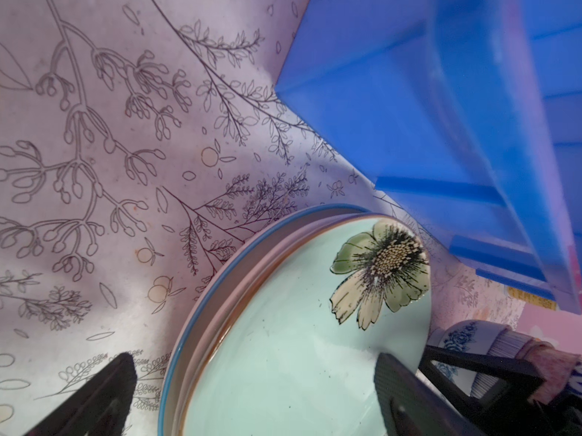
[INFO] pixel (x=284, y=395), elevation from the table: 0.027m.
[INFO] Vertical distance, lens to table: 0.124m.
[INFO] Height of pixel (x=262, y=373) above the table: 0.028m.
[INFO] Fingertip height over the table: 0.056m.
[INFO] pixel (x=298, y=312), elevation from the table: 0.029m.
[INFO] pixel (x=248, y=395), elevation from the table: 0.029m.
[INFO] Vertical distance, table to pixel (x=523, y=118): 0.099m.
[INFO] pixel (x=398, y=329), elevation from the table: 0.031m.
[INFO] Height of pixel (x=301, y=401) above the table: 0.027m.
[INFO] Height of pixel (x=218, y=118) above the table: 0.000m.
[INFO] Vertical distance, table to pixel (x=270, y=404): 0.027m.
